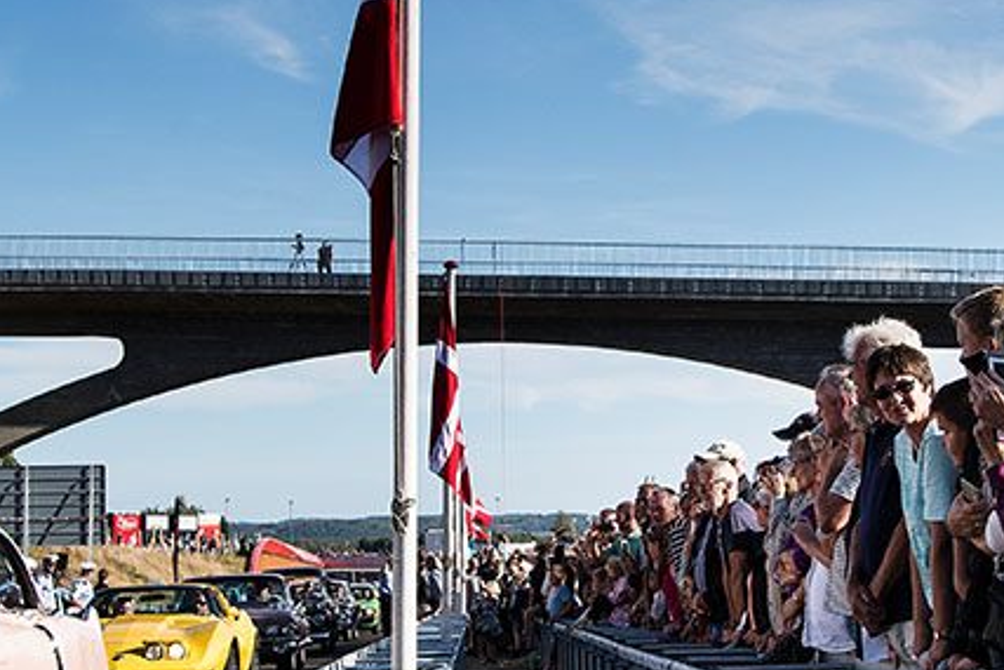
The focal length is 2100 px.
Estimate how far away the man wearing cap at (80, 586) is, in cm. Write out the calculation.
Endpoints: (86, 561), (81, 617)
Physical size ≈ 34.4 cm
Size in pixels = √((86 − 81)² + (617 − 561)²) = 56 px
Depth = focal length × physical size / size in pixels = 2100 × 34.4 / 56 = 1290.0 cm
